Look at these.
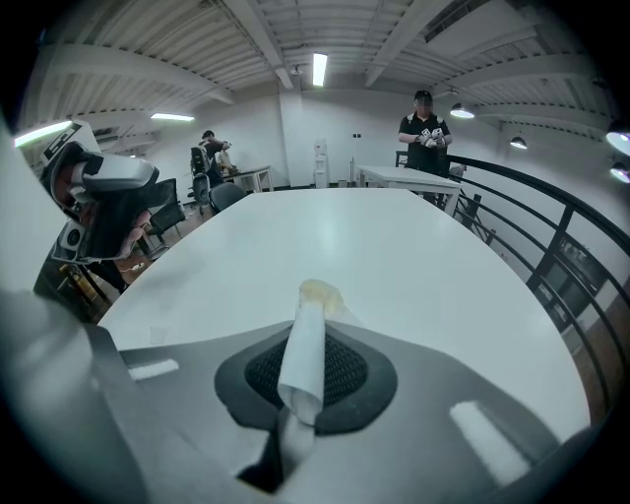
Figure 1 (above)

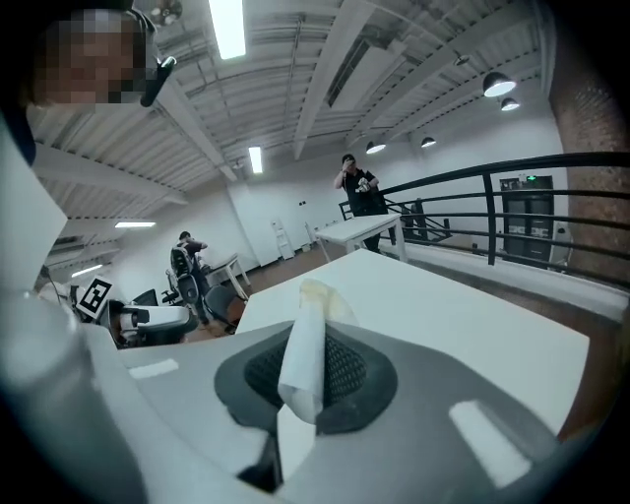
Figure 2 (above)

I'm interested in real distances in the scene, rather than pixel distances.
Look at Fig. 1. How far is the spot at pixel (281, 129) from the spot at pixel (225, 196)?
319.3 cm

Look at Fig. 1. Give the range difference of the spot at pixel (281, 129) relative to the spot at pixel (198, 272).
270.8 cm

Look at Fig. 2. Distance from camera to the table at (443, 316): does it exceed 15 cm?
yes

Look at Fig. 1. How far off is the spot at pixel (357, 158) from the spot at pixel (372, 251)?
380.6 cm

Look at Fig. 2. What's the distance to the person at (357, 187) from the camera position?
167.1 cm

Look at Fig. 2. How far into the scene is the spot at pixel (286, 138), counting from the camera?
286.6 cm

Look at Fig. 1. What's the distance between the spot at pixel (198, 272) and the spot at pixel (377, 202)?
37.4 cm

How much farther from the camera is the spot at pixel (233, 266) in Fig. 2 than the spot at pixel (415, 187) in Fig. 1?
289.0 cm

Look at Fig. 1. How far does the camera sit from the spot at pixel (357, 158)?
316.8 cm

